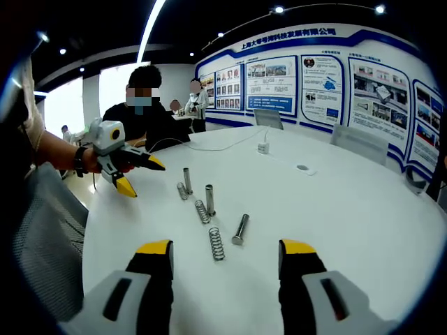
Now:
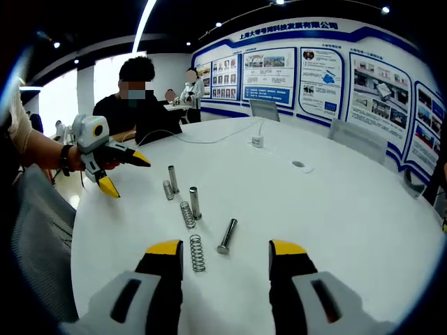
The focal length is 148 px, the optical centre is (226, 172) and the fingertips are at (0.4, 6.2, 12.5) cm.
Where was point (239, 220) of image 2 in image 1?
[251, 216]
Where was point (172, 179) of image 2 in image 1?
[186, 180]
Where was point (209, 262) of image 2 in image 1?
[227, 252]
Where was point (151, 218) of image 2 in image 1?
[165, 217]
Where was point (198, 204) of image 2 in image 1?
[212, 201]
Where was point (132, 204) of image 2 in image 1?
[146, 204]
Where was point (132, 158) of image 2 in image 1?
[147, 162]
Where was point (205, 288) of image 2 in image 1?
[219, 281]
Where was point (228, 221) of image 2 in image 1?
[241, 216]
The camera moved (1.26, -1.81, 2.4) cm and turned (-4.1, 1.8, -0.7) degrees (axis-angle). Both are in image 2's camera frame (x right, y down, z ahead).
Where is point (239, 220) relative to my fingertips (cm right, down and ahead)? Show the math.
Match in image 1: (251, 216)
Lens distortion: small
With the camera's turn undone = (251, 216) rotated by (4.1, -1.8, 0.7) degrees = (245, 205)
Parallax in y = 205 − 220 = -15 px
Pixels from centre = 205 − 172 = 33 px
Depth = (focal length × move down − pixels from centre × move ahead) ÷ parallax = (148 × (-1.81) − 33 × 2.4) ÷ (-15) = (-267.88 − 79.2) ÷ (-15) = -347.08 ÷ (-15) = 23.1 cm
Right of the camera ≈ 2.2 cm
Down from the camera ≈ 7.8 cm
From the fingertips = (right, down, depth) − fingertips = (2.2, 7.8, 23.1) − (0.4, 6.2, 12.5) = (1.8, 1.6, 10.6) cm
Would the fingertips close on that exact spot? no
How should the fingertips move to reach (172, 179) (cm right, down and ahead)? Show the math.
Match in image 1: (186, 180)
Lens distortion: small
With the camera's turn undone = (186, 180) rotated by (4.1, -1.8, 0.7) degrees = (181, 169)
Parallax in y = 169 − 179 = -10 px
Pixels from centre = 169 − 172 = -3 px
Depth = (focal length × move down − pixels from centre × move ahead) ÷ parallax = (148 × (-1.81) − (-3) × 2.4) ÷ (-10) = (-267.88 − (-7.2)) ÷ (-10) = -260.68 ÷ (-10) = 26.1 cm
Right of the camera ≈ -10.1 cm
Down from the camera ≈ 1.3 cm
From the fingertips = (right, down, depth) − fingertips = (-10.1, 1.3, 26.1) − (0.4, 6.2, 12.5) = (-10.5, -4.9, 13.6) cm
Would the fingertips close on that exact spot? no
